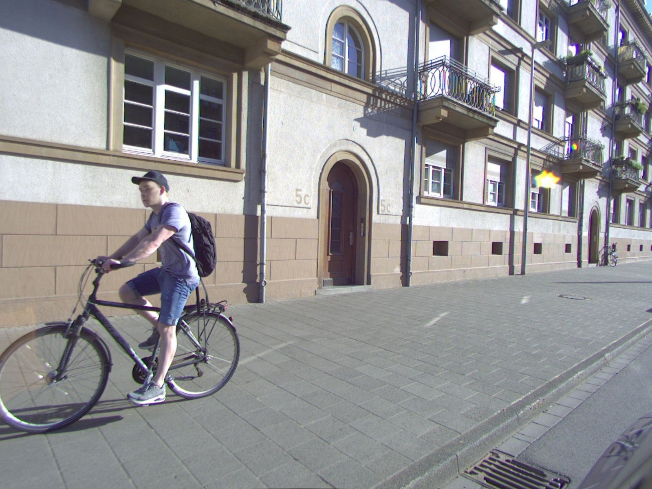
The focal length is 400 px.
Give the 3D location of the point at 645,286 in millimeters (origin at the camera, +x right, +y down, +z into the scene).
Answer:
(9694, 1214, 12904)

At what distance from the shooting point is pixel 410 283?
1084cm

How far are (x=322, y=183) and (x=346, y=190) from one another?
1088mm

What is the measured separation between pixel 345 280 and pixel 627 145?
2443 cm

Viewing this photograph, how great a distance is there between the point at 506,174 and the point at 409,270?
22.0ft

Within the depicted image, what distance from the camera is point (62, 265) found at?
17.8 ft

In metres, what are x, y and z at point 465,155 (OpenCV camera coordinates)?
(4.25, -2.62, 12.63)

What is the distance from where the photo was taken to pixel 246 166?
7405 millimetres

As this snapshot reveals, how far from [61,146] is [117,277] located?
139 inches

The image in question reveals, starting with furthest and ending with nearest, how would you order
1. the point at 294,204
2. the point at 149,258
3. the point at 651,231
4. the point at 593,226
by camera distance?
the point at 651,231 → the point at 593,226 → the point at 294,204 → the point at 149,258

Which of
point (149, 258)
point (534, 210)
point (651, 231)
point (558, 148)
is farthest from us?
point (651, 231)

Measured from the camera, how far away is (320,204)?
8.67 meters

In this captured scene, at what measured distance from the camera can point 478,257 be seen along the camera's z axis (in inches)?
530

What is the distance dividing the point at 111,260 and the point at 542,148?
1717cm

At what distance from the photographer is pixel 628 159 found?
76.2ft

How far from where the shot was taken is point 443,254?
39.5 feet

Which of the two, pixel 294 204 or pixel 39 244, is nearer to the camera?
pixel 39 244

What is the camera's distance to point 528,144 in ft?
50.9

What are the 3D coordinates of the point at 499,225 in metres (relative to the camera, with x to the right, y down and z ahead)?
(6.00, -0.61, 14.41)

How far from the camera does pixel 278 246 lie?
7928mm

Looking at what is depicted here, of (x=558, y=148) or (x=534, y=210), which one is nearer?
(x=534, y=210)

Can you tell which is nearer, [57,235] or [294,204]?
[57,235]

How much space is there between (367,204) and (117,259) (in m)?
7.30
